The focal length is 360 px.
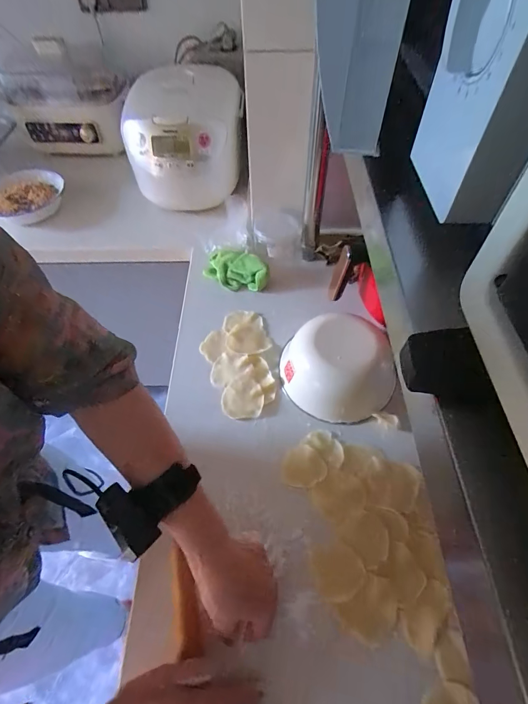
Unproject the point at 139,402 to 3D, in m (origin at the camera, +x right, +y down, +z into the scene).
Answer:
(-0.134, 0.054, 0.390)

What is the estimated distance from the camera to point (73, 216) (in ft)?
3.722

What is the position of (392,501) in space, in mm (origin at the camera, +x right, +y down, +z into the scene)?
(176, 206, 497)

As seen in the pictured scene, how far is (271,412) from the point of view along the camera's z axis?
0.585m

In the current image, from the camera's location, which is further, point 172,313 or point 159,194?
point 172,313

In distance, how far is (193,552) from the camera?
378 mm

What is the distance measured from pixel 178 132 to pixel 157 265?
11.54 inches

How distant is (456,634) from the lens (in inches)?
16.76

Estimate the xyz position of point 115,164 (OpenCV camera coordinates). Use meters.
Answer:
(-0.427, -0.541, 1.042)

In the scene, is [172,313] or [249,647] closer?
[249,647]

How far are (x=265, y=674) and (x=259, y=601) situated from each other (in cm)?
9.1

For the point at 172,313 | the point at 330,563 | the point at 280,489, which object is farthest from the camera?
the point at 172,313

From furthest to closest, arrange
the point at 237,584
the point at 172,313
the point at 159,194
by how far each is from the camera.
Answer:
the point at 172,313, the point at 159,194, the point at 237,584

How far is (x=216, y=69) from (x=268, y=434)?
839 millimetres

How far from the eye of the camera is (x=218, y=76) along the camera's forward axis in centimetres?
83.4

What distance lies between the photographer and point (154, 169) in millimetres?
792

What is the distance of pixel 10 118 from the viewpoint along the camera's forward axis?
3.354 ft

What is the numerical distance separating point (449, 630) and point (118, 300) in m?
0.915

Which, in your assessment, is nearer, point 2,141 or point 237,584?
point 237,584

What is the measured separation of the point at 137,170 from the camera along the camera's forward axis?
2.729 ft

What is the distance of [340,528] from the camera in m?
0.490

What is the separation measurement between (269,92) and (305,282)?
0.345m

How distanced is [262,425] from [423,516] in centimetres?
25.6
